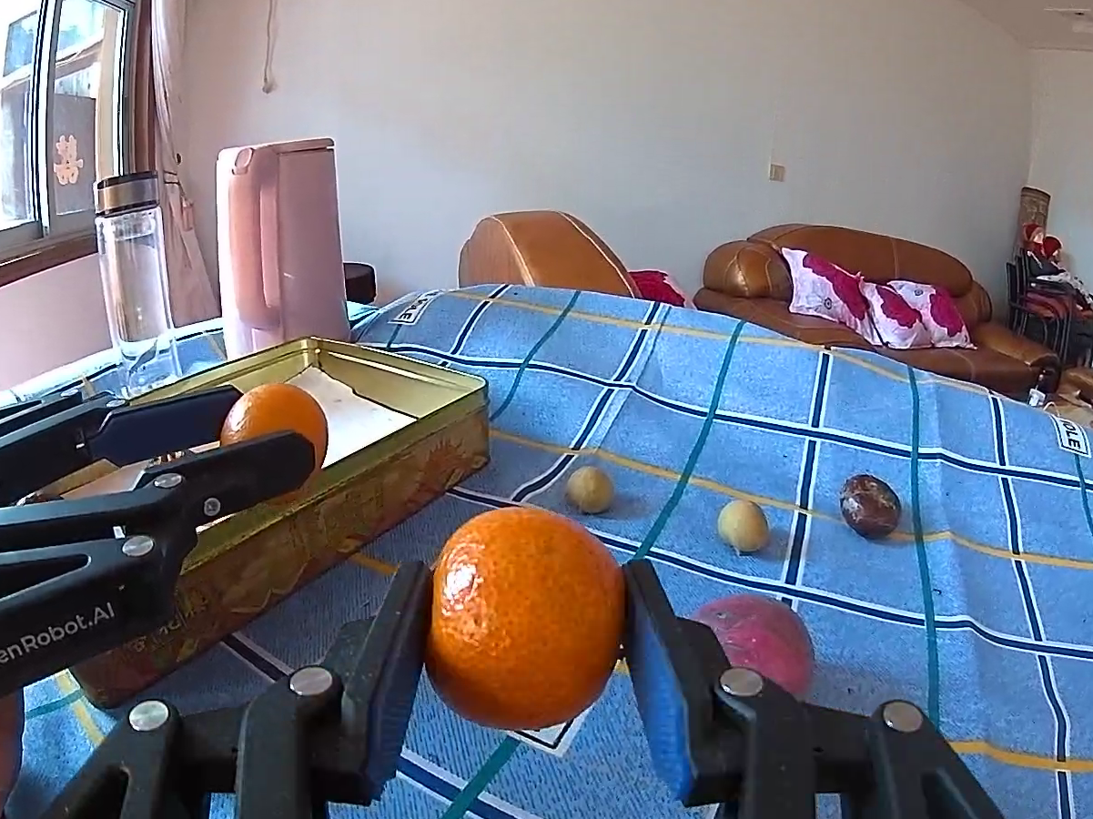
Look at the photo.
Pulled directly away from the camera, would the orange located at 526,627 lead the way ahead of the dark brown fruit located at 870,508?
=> no
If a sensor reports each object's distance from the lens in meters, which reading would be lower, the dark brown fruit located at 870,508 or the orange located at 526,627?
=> the orange
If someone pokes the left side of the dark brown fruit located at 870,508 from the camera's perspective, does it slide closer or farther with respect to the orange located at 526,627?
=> farther
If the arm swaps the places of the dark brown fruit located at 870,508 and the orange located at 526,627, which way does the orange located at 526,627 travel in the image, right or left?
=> right
